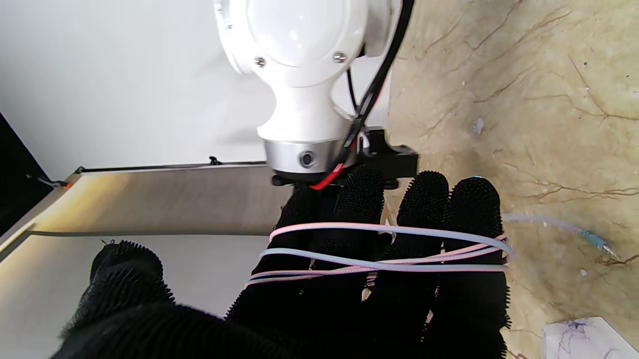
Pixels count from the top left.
What's the depth of the point at <195, 128> in this frame?
Answer: Approx. 165.8 cm
What's the depth of the point at <390, 157> in this frame?
Answer: Approx. 20.3 cm
What's the depth of the point at <41, 244> in this frame?
Answer: Approx. 77.7 cm
What's the depth of the point at <241, 208> in this frame?
Answer: Approx. 91.0 cm
What's the depth of the point at <447, 121> in this frame?
Answer: Approx. 43.3 cm
